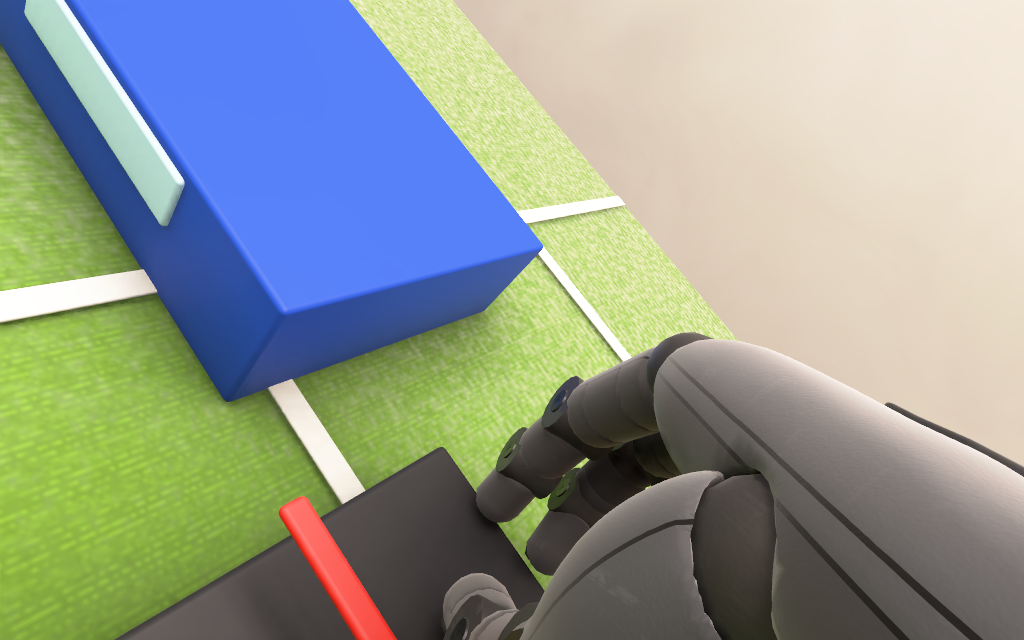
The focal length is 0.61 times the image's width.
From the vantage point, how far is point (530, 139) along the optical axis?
478 mm

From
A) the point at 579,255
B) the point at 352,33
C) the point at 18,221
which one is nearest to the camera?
the point at 18,221

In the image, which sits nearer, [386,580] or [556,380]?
[386,580]

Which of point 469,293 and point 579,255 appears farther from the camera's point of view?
point 579,255

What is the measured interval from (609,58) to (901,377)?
0.69 meters

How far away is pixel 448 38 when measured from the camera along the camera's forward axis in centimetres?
50.1

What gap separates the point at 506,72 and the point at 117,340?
41.8 cm

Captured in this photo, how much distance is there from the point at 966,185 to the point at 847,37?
25.8 centimetres

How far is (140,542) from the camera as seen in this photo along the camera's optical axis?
6.48 inches

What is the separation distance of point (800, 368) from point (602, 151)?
107.0 centimetres

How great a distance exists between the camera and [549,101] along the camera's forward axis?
3.797 ft

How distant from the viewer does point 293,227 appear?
195mm

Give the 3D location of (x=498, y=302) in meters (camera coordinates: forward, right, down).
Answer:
(0.326, -0.007, -0.009)

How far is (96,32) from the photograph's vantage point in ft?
0.64

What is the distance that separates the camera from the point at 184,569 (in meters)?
0.17

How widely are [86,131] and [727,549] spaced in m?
0.23

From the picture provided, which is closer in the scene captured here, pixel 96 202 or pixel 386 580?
pixel 386 580

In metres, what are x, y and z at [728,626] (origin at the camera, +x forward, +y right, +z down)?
(0.078, 0.027, 0.038)

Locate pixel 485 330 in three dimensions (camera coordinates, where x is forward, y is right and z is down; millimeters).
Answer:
(305, -13, 5)

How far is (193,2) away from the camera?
235mm

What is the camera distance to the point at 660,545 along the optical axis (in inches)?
3.28

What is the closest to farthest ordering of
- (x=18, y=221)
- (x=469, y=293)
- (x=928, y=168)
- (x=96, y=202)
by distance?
1. (x=18, y=221)
2. (x=96, y=202)
3. (x=469, y=293)
4. (x=928, y=168)

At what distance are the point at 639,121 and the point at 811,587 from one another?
108.6 centimetres
